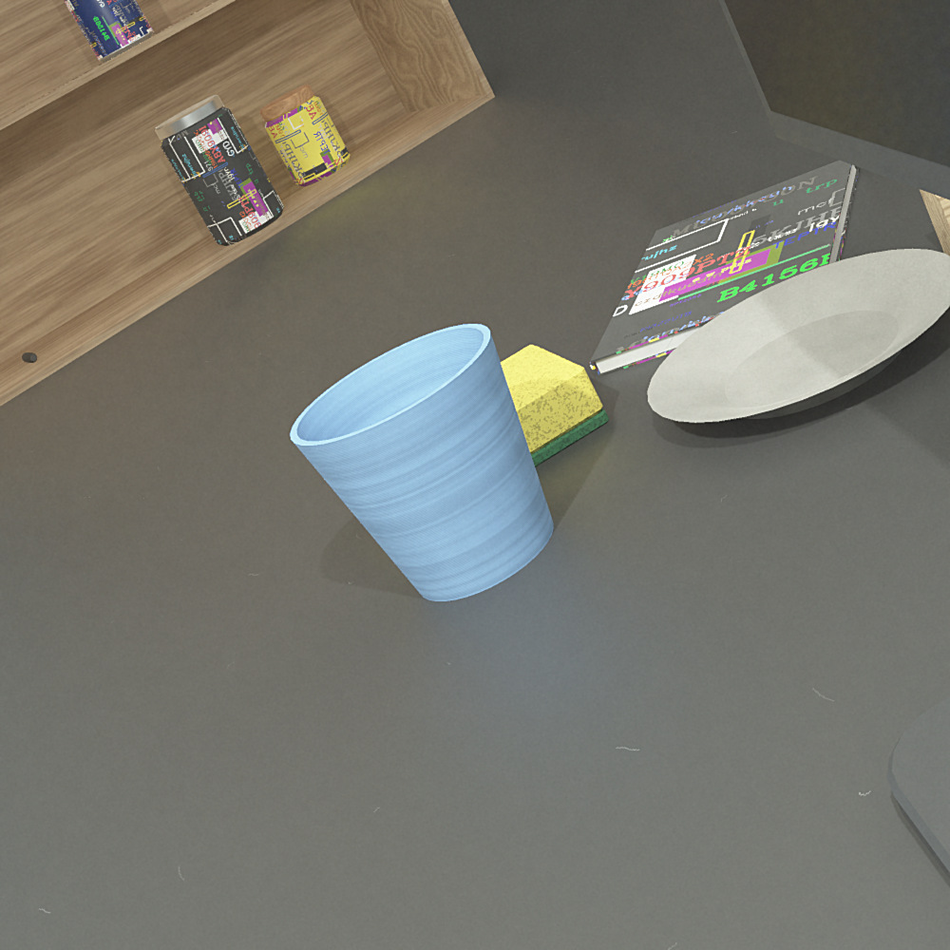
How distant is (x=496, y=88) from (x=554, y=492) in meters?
1.24

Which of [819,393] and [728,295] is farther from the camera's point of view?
[728,295]

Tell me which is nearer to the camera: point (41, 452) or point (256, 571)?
point (256, 571)

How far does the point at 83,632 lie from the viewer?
0.80m

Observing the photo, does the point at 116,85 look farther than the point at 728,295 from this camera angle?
Yes

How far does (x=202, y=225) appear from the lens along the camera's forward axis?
182.6 cm

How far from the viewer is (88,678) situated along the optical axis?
0.73 m

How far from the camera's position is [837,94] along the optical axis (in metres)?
0.41

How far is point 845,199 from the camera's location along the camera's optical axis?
2.634 feet

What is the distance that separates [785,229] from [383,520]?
31.7 centimetres

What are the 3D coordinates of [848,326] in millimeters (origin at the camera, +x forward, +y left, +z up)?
(653, -163, 65)

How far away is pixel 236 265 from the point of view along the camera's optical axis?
1.59 meters

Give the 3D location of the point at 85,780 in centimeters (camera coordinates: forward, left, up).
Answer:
(62.9, 16.3, -12.8)

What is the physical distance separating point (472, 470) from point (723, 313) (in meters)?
0.18

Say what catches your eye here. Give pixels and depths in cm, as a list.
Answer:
- plate (804, 338): 66.5 cm
- book (727, 262): 78.9 cm

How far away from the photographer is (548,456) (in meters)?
0.69

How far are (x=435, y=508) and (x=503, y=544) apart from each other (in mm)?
34

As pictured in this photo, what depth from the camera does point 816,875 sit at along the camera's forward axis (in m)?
0.37
